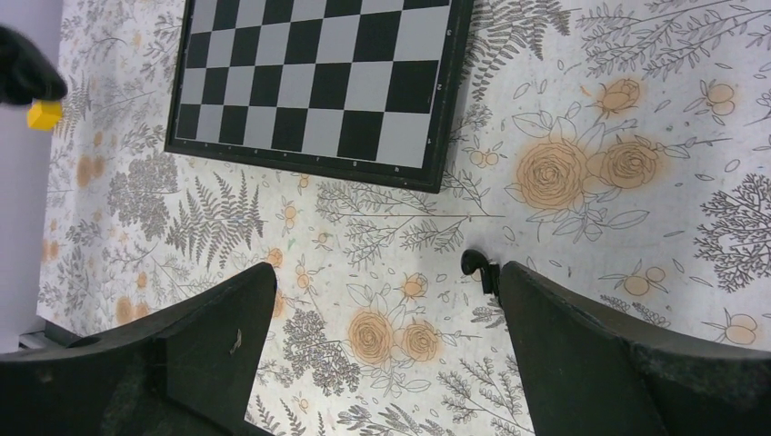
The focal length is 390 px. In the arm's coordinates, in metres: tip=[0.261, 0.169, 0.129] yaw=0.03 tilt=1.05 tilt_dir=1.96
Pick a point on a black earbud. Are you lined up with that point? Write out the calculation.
Black earbud: at (475, 261)
Where the gripper would land if lowered vertically: (484, 262)
Offset right in the picture ≈ -0.006 m
Offset up in the picture ≈ 0.001 m
Picture right, in the arm's axes = (cos(yaw), sin(yaw)) = (cos(0.03), sin(0.03)) = (1.000, 0.030)
Picture up, in the arm's axes = (-sin(yaw), cos(yaw)) = (-0.030, 1.000)
Move = offset right × picture right + offset up × picture up = -0.006 × (1.000, 0.030) + 0.001 × (-0.030, 1.000) = (-0.006, 0.001) m
New position = tip + move = (0.261, 0.169) + (-0.006, 0.001) = (0.255, 0.170) m
Length of the move = √((-0.006)² + 0.001²) = 0.006 m
Lined up (within 0.02 m)? 0.006 < 0.02, so yes
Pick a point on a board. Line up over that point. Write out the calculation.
Board: at (314, 91)
Where the gripper would land if lowered vertically: (484, 262)
Offset right in the picture ≈ -0.127 m
Offset up in the picture ≈ 0.133 m
Picture right, in the arm's axes = (cos(yaw), sin(yaw)) = (cos(0.03), sin(0.03)) = (1.000, 0.030)
Picture up, in the arm's axes = (-sin(yaw), cos(yaw)) = (-0.030, 1.000)
Move = offset right × picture right + offset up × picture up = -0.127 × (1.000, 0.030) + 0.133 × (-0.030, 1.000) = (-0.131, 0.129) m
New position = tip + move = (0.261, 0.169) + (-0.131, 0.129) = (0.130, 0.298) m
Length of the move = √((-0.131)² + 0.129²) = 0.184 m
Lined up to begin with (within 0.02 m)? 0.184 ≥ 0.02, so no
